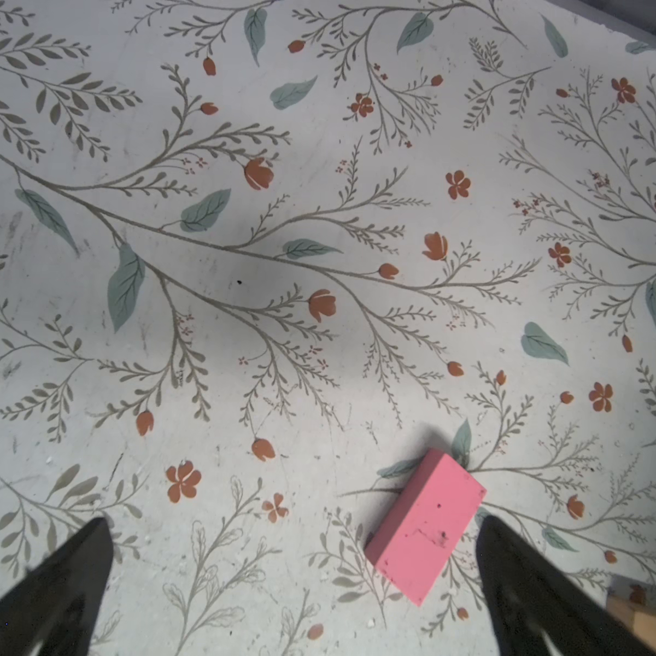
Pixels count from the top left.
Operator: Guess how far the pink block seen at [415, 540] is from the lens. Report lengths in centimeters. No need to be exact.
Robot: ~17 cm
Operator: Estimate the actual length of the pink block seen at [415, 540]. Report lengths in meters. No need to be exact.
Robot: ~0.06 m
